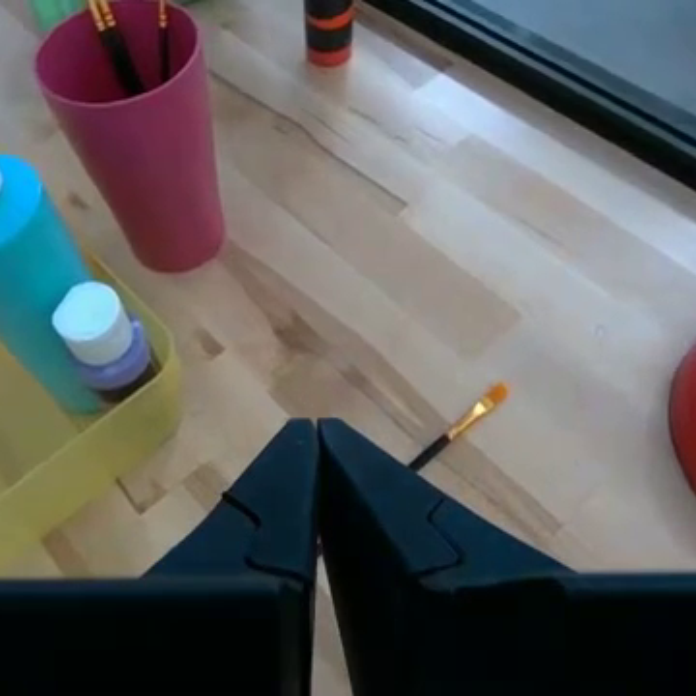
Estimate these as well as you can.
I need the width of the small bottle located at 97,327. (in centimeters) ~2.9 cm
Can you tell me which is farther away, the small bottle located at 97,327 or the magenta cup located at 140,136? the magenta cup
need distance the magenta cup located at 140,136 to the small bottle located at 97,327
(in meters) ~0.093 m
